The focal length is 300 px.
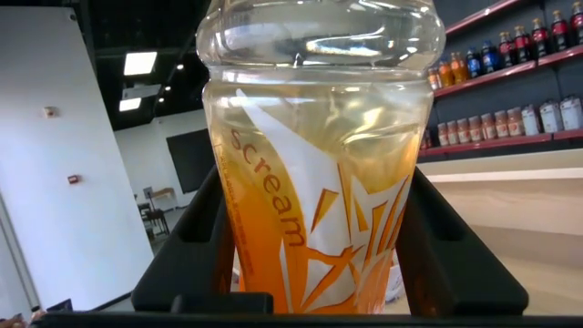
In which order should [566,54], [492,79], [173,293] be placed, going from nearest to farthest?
[173,293]
[566,54]
[492,79]

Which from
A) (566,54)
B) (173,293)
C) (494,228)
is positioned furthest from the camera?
(566,54)

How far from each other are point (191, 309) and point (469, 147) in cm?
236.4

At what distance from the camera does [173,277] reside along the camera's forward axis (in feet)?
0.228

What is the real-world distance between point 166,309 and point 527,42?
2.280 m

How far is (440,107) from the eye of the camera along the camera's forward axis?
2.332 meters

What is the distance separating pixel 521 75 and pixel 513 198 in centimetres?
158.4

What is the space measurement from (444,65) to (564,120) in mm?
788

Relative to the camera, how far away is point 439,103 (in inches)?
91.24

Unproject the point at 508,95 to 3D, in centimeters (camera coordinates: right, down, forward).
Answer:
(144.5, -45.6, 199.0)

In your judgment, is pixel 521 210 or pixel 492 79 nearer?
pixel 521 210

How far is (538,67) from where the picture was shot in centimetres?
174.7

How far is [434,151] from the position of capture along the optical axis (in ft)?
7.428

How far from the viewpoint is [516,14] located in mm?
1807

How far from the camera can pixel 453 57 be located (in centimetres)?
216.9

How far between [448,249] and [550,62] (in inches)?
85.43

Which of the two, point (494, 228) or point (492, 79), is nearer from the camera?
point (494, 228)

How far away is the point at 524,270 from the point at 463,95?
6.418ft

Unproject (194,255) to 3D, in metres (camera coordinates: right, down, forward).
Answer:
(-0.025, 0.023, 0.075)

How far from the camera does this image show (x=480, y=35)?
6.544 ft

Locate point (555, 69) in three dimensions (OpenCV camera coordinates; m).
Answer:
(1.557, -0.556, 1.769)

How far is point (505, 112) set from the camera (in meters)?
2.005

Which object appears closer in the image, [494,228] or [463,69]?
[494,228]
